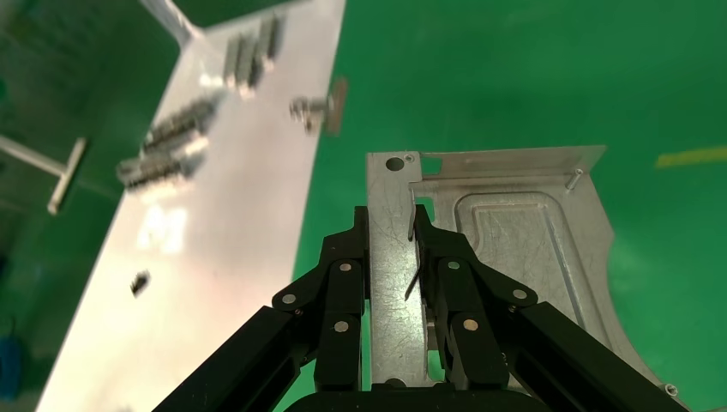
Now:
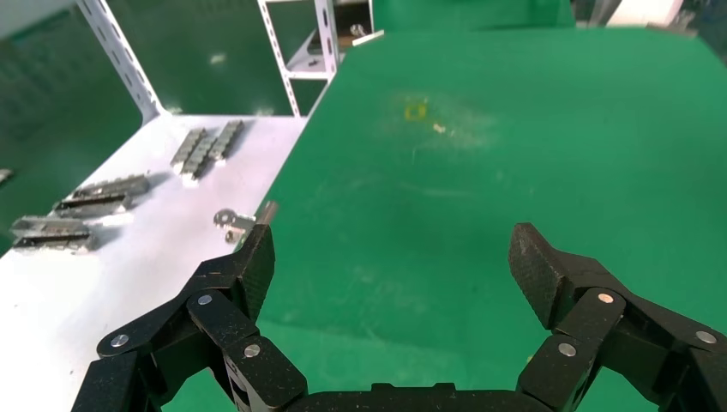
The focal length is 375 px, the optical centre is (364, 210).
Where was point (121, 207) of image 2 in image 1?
[196, 132]
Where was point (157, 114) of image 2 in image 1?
[190, 35]
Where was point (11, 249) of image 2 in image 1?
[125, 191]
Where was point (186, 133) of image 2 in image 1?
[225, 43]
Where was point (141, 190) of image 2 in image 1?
[206, 112]
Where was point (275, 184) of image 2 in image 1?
[339, 58]
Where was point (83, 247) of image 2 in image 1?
[180, 177]
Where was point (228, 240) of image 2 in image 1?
[309, 129]
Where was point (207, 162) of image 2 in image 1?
[257, 66]
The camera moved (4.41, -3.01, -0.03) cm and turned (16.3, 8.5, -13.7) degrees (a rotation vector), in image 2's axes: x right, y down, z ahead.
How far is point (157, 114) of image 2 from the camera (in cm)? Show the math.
Match in image 1: (190, 35)
Lens distortion: small
Without the rotation = (190, 35) rotated by (-16.3, -8.5, 13.7) degrees = (174, 104)
Parallax in x = 174 - 157 = 17 px
Pixels from centre = 174 - 364 = -190 px
Depth = (focal length * move right - pixels from centre * move ahead) / parallax = (375 * 4.41 - (-190) * (-0.03)) / 17 = (1653.75 - 5.7) / 17 = 1648.05 / 17 = 96.9 cm
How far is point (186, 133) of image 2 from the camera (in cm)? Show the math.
Match in image 1: (225, 43)
Lens distortion: small
Without the rotation = (225, 43) rotated by (-16.3, -8.5, 13.7) degrees = (205, 120)
Parallax in x = 205 - 186 = 19 px
Pixels from centre = 205 - 364 = -159 px
Depth = (focal length * move right - pixels from centre * move ahead) / parallax = (375 * 4.41 - (-159) * (-0.03)) / 19 = (1653.75 - 4.77) / 19 = 1648.98 / 19 = 86.8 cm
